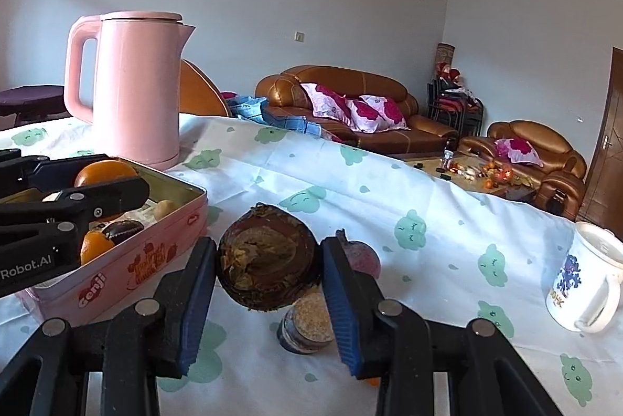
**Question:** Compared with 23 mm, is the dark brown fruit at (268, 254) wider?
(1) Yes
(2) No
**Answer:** (1) Yes

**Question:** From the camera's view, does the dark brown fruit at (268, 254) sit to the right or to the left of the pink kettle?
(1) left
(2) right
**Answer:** (2) right

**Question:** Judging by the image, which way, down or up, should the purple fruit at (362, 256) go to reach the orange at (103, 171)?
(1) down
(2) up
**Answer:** (2) up

